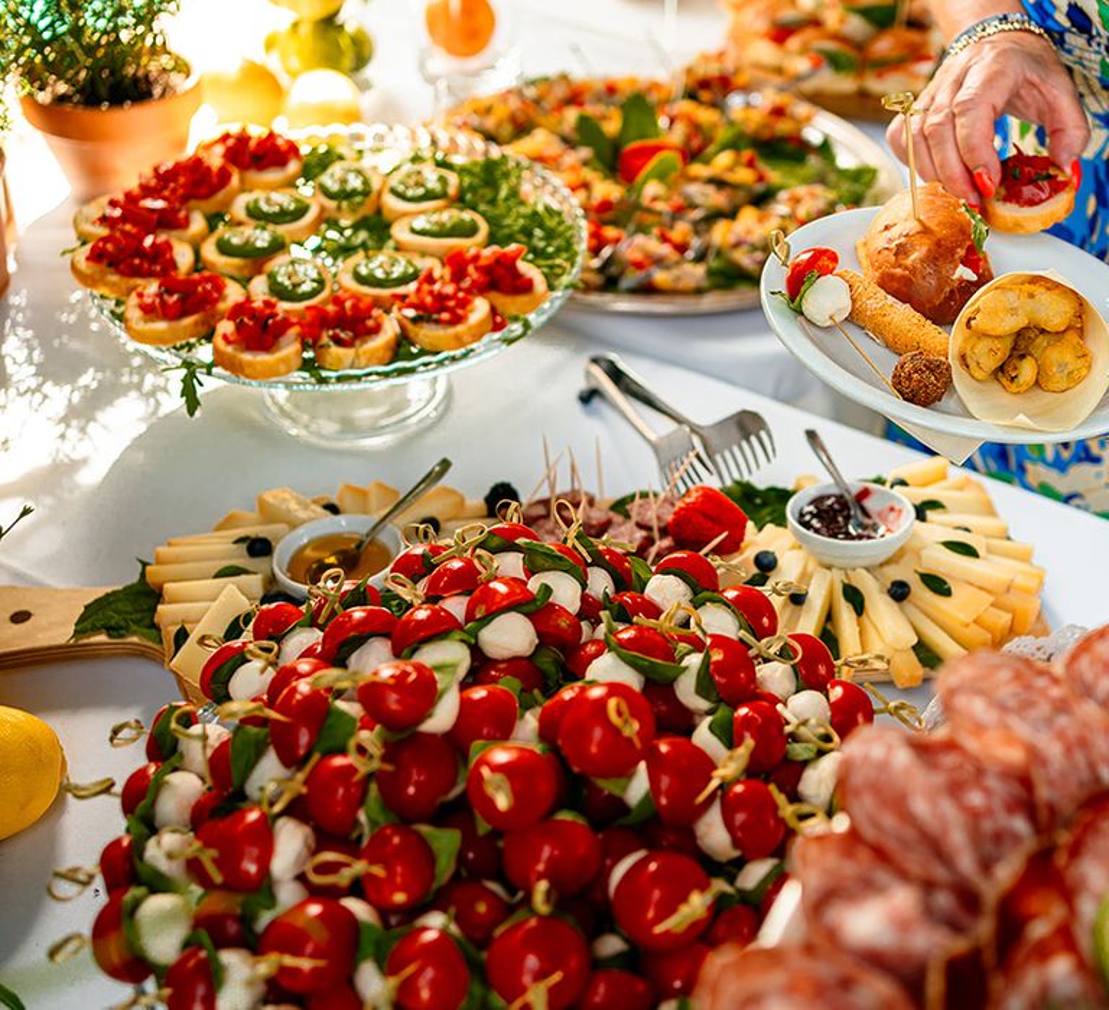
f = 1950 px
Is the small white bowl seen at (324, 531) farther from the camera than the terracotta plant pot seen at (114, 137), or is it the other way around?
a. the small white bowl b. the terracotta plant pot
b.

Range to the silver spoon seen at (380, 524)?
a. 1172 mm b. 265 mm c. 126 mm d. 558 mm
a.

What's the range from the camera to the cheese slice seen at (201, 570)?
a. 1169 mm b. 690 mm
a.

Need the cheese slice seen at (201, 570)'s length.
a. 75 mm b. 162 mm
a.

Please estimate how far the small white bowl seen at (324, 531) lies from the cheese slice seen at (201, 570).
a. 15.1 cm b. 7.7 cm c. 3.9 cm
b.

